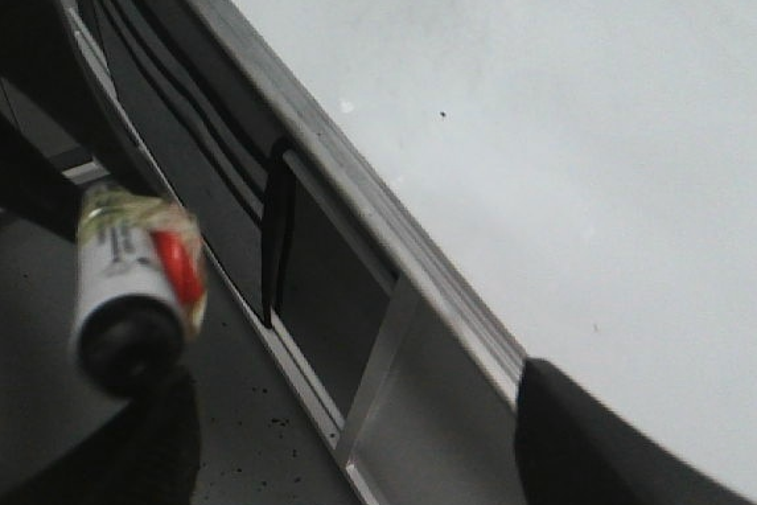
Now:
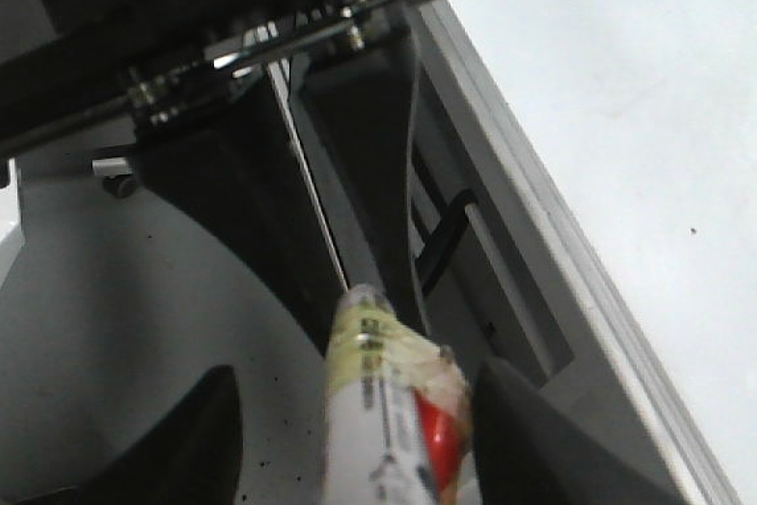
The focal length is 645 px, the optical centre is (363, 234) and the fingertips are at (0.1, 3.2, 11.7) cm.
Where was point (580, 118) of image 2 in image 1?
[328, 33]
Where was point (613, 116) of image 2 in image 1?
[355, 24]
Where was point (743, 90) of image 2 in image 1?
out of view
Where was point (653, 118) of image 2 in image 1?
[389, 15]
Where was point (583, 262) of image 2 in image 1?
[356, 172]
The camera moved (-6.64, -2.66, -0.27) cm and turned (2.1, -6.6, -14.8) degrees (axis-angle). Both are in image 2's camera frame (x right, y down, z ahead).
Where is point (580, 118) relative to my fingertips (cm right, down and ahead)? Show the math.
Same point in image 1: (328, 33)
Lens distortion: small
Without the rotation = (328, 33) rotated by (-2.1, 6.6, 14.8) degrees = (451, 65)
Parallax in x = 451 - 580 = -129 px
Pixels from centre = 451 - 363 = 88 px
Depth = (focal length × move right - pixels from centre × move ahead) / parallax = (645 × (-6.64) - 88 × (-0.27)) / (-129) = (-4282.8 - (-23.76)) / (-129) = -4259.04 / (-129) = 33.0 cm
Right of the camera = (x - centre x) × depth / focal length = (580 - 363) × 33.0 / 645 = 11.1 cm
Down from the camera = (y - centre y) × depth / focal length = (118 - 234) × 33.0 / 645 = -5.9 cm
From the fingertips = (right, down, depth) - fingertips = (11.1, -5.9, 33.0) - (0.1, 3.2, 11.7) = (11.0, -9.1, 21.3) cm
If I closed now, would that point be between the fingertips? no
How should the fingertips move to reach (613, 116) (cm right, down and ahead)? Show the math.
Same point in image 1: (355, 24)
Lens distortion: small
Without the rotation = (355, 24) rotated by (-2.1, 6.6, 14.8) degrees = (479, 62)
Parallax in x = 479 - 613 = -134 px
Pixels from centre = 479 - 363 = 116 px
Depth = (focal length × move right - pixels from centre × move ahead) / parallax = (645 × (-6.64) - 116 × (-0.27)) / (-134) = (-4282.8 - (-31.32)) / (-134) = -4251.48 / (-134) = 31.7 cm
Right of the camera = (x - centre x) × depth / focal length = (613 - 363) × 31.7 / 645 = 12.3 cm
Down from the camera = (y - centre y) × depth / focal length = (116 - 234) × 31.7 / 645 = -5.8 cm
From the fingertips = (right, down, depth) - fingertips = (12.3, -5.8, 31.7) - (0.1, 3.2, 11.7) = (12.2, -9.0, 20.0) cm
If I closed now, would that point be between the fingertips? no
